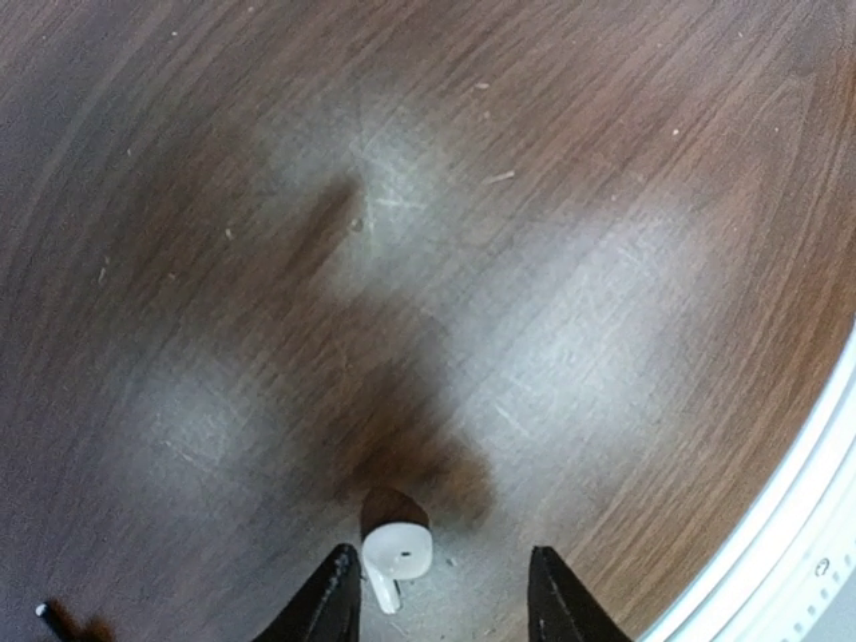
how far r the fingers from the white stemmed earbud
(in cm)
1.7 centimeters
